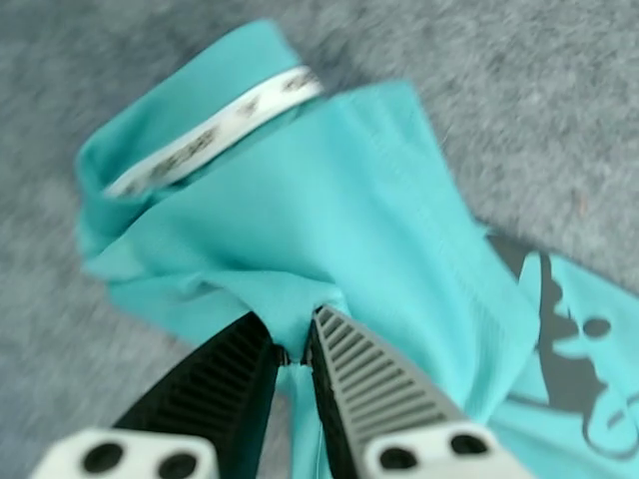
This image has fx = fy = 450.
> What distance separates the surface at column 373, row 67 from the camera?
155 millimetres.
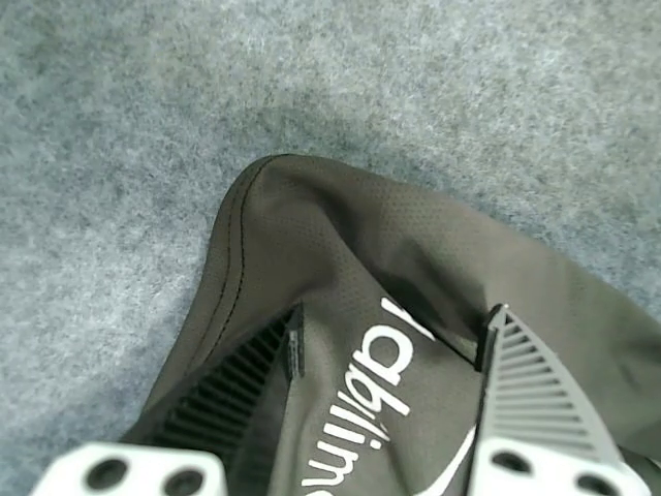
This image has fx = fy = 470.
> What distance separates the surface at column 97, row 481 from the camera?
71 millimetres.
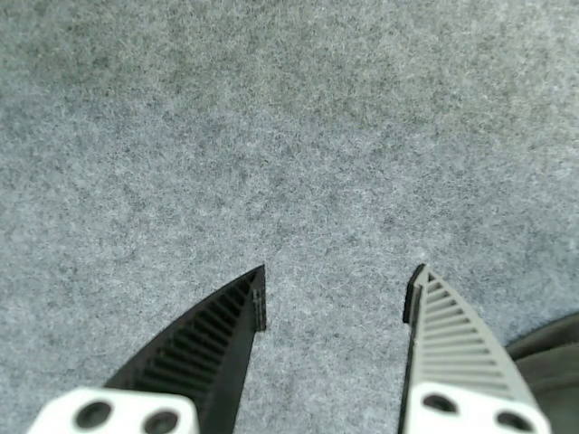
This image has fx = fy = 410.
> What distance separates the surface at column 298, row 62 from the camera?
153 millimetres.
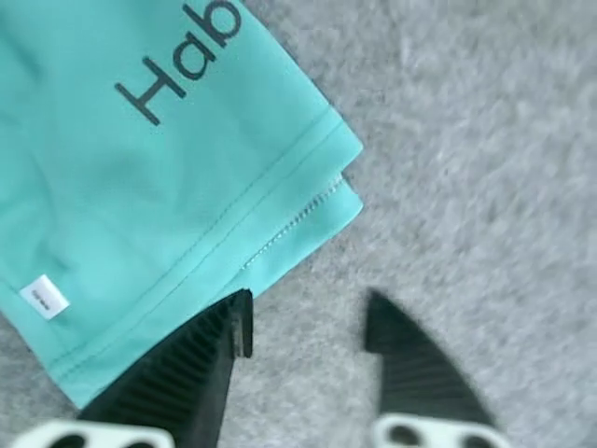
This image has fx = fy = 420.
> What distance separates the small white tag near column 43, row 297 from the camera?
165 millimetres.
